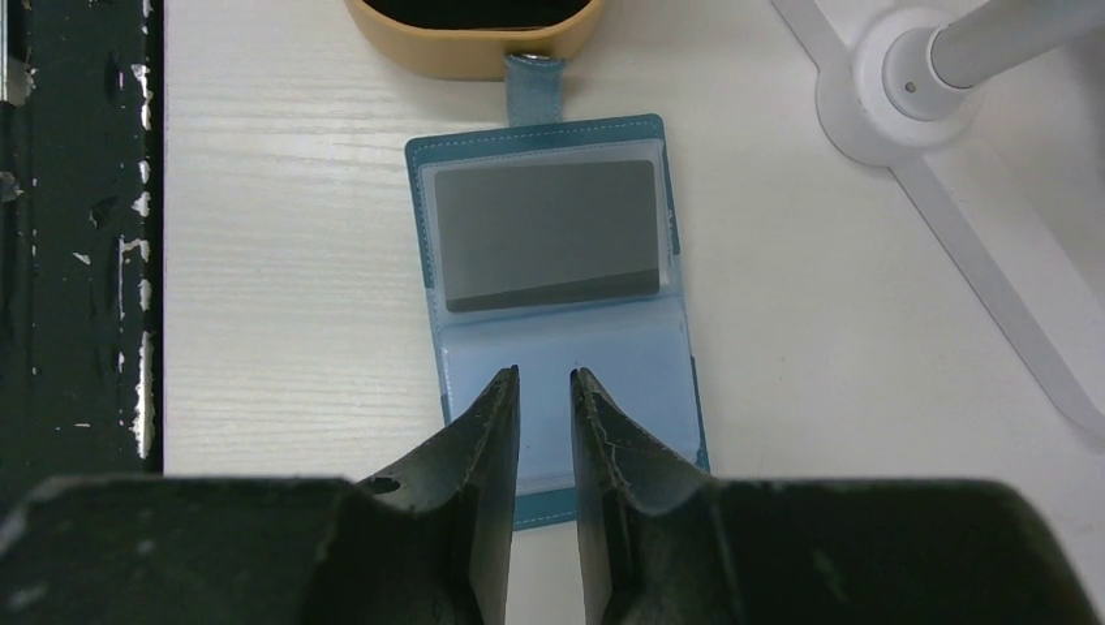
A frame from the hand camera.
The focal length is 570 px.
Input: Could you tell me how long the grey VIP card at [546, 227] is in the real world? A rough figure will do. Tell me briefly.
Output: around 85 mm
Input: How wide is the grey VIP card at [546, 227], for grasping purposes? A rough figure will do. Tell me briefly.
Output: I'd estimate 53 mm.
